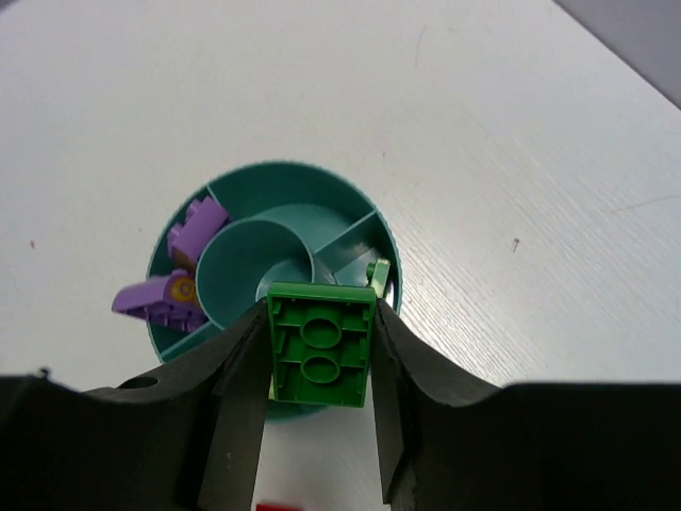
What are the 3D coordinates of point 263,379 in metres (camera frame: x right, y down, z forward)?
(-0.022, 0.033, 0.117)

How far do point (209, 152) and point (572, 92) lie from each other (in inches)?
12.17

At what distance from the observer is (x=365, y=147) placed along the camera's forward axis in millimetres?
347

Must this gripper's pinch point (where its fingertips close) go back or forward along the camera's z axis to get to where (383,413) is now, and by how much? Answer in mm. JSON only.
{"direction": "back", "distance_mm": 50}

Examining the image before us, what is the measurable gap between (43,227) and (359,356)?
35.8cm

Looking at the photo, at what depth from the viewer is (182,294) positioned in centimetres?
22.0

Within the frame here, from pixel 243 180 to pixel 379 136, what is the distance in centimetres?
13.9

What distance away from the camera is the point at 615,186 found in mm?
316

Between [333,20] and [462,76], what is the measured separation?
130 mm

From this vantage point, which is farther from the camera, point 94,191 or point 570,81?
point 94,191

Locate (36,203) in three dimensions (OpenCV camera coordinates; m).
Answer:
(-0.276, -0.053, 0.374)

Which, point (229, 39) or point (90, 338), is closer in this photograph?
point (90, 338)

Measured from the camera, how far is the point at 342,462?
29.7 cm

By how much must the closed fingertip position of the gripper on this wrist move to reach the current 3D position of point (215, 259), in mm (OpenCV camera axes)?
(-62, -18, 76)

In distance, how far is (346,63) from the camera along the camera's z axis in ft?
1.206

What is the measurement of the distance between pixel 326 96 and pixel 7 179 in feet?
1.003

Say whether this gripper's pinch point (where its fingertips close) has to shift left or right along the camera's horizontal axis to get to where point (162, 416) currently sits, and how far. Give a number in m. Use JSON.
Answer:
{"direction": "left", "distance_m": 0.017}

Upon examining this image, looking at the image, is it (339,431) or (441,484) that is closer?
(441,484)

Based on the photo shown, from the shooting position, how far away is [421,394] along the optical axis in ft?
0.221

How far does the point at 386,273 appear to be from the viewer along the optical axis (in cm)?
24.2

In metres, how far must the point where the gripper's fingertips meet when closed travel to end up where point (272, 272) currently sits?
0.160

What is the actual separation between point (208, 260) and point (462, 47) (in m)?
0.289

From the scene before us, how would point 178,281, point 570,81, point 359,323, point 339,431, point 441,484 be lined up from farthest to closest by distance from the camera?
point 570,81 > point 339,431 > point 178,281 > point 359,323 > point 441,484

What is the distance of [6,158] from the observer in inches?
15.33

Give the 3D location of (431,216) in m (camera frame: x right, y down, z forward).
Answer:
(0.071, -0.036, 0.328)

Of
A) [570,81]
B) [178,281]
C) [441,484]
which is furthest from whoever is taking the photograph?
[570,81]

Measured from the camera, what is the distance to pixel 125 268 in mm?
350
